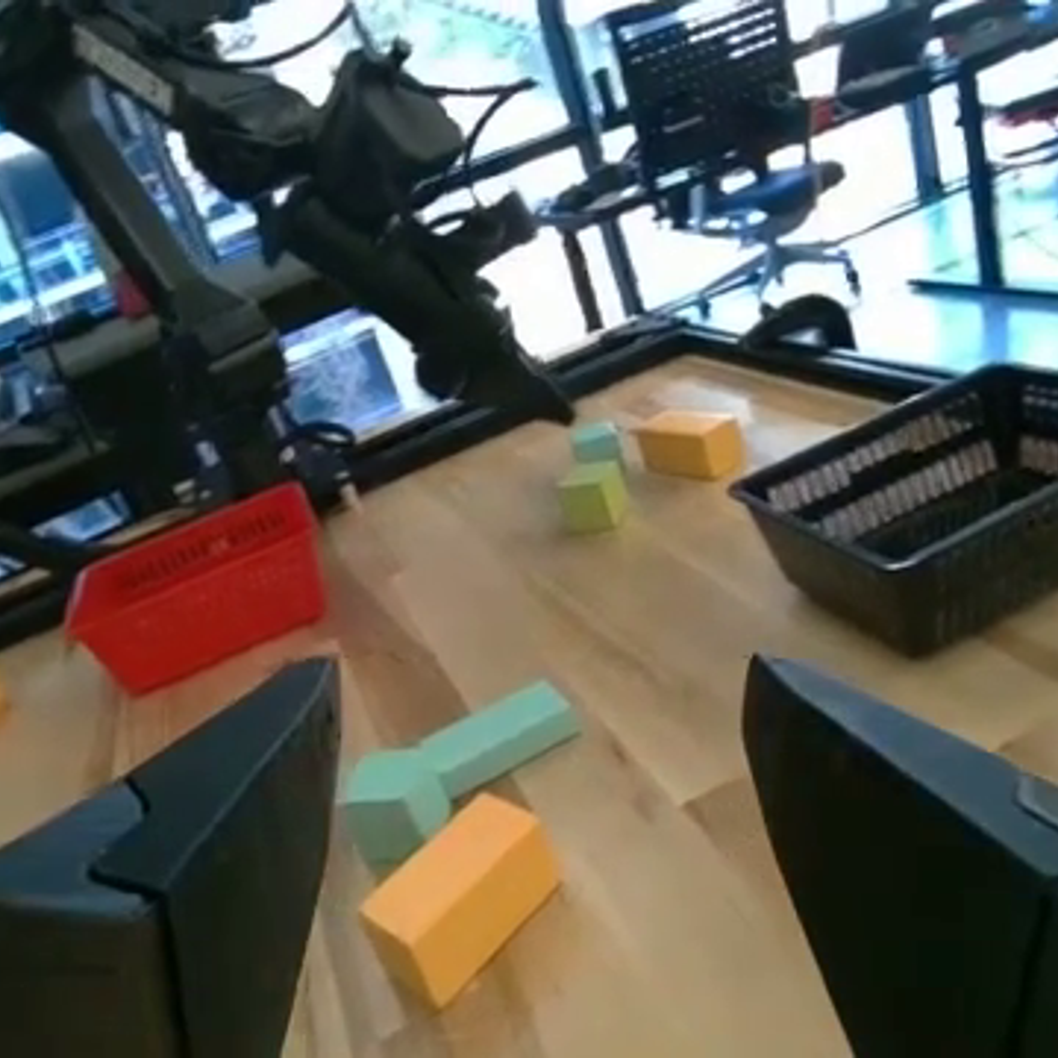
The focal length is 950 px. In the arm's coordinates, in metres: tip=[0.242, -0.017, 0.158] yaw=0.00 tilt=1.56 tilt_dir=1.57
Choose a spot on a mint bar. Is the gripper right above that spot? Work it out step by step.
Mint bar: pixel (454, 753)
Where the gripper would land: below the image
Error right in the image ≈ -0.070 m
Error up in the image ≈ 0.236 m
Image right, in the arm's axes = (cos(yaw), sin(yaw)) = (cos(0.00), sin(0.00)) = (1.000, 0.000)
Image up, in the arm's axes = (-sin(yaw), cos(yaw)) = (0.000, 1.000)
Move = error right * image right + error up * image up = -0.070 * (1.000, 0.000) + 0.236 * (0.000, 1.000) = (-0.070, 0.236) m
Goal = tip + move = (0.242, -0.017) + (-0.070, 0.236) = (0.172, 0.219) m
Length of the move = sqrt((-0.070)^2 + 0.236^2) = 0.246 m
Lined up (within 0.02 m)? 0.246 >= 0.02, so no
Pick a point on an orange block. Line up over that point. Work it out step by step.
Orange block: pixel (462, 889)
Where the gripper would land: below the image
Error right in the image ≈ -0.062 m
Error up in the image ≈ 0.142 m
Image right, in the arm's axes = (cos(yaw), sin(yaw)) = (cos(0.00), sin(0.00)) = (1.000, 0.000)
Image up, in the arm's axes = (-sin(yaw), cos(yaw)) = (0.000, 1.000)
Move = error right * image right + error up * image up = -0.062 * (1.000, 0.000) + 0.142 * (0.000, 1.000) = (-0.062, 0.142) m
Goal = tip + move = (0.242, -0.017) + (-0.062, 0.142) = (0.180, 0.125) m
Length of the move = sqrt((-0.062)^2 + 0.142^2) = 0.155 m
Lined up before moving (within 0.02 m)? 0.155 >= 0.02, so no
